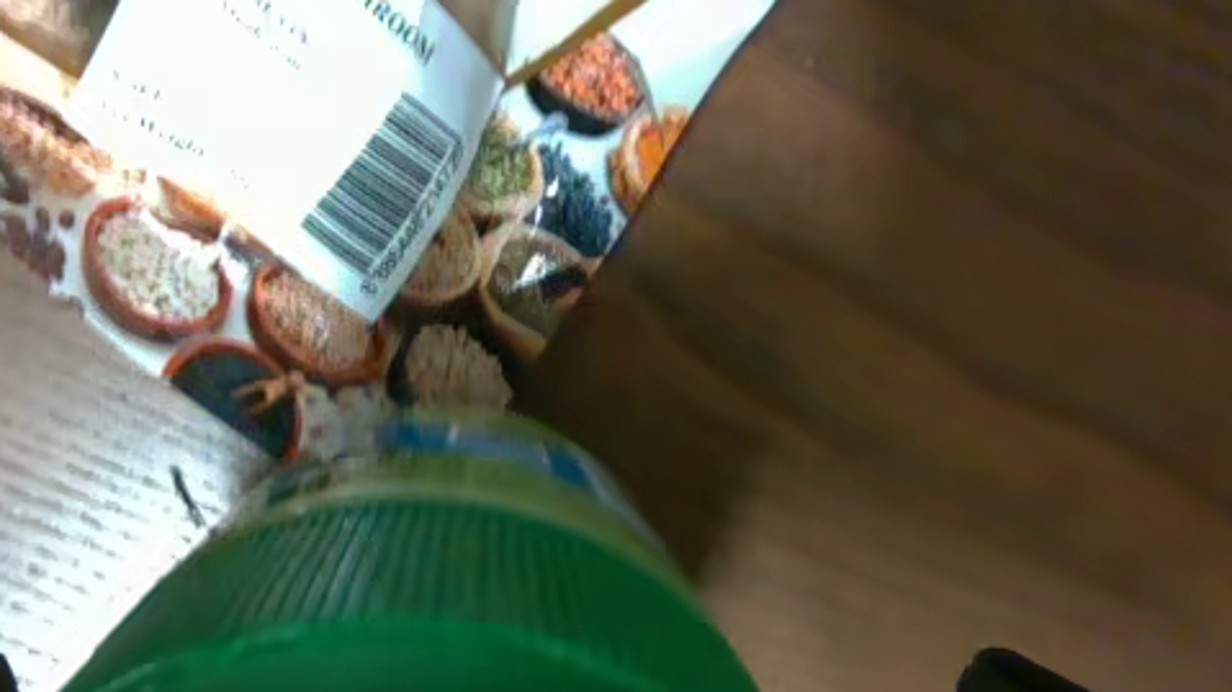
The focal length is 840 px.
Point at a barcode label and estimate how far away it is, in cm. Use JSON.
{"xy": [366, 219], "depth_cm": 11.1}
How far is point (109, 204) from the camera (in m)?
0.107
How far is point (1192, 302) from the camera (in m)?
0.130
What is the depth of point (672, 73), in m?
0.118
